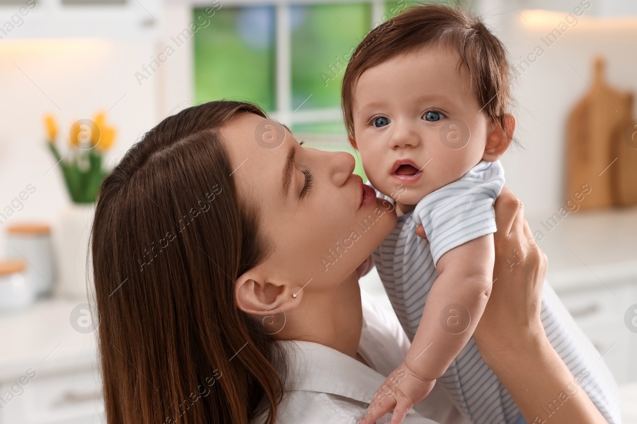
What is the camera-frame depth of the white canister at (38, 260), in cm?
207.4
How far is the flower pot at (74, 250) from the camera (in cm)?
205.1
